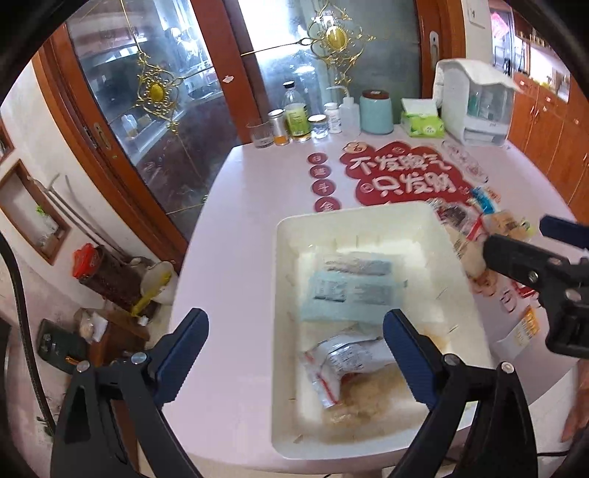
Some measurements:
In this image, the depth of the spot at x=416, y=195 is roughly 17 inches.
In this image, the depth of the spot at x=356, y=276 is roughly 12 inches.
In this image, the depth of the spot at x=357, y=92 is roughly 24 inches.
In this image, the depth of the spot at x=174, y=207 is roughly 41 inches.
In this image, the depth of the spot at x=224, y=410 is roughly 10 inches.
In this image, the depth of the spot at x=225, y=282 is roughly 16 inches.
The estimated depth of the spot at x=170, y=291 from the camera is 46 inches.
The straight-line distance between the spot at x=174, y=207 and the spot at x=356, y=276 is 41 inches.
